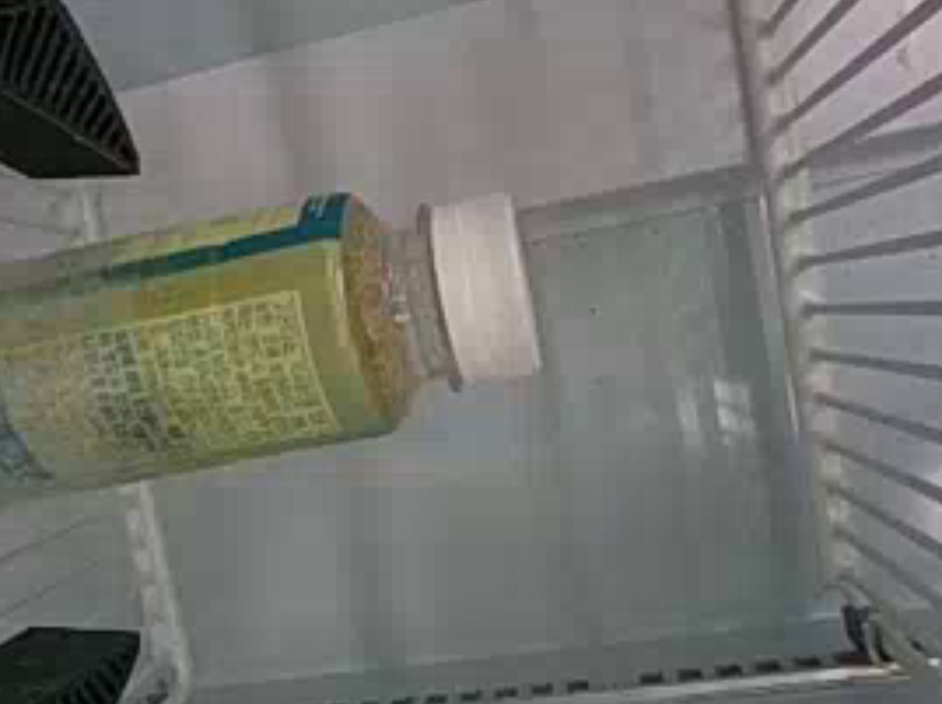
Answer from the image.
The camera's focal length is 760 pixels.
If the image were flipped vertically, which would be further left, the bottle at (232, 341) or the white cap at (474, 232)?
The bottle
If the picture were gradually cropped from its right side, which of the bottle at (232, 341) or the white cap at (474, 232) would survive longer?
The bottle
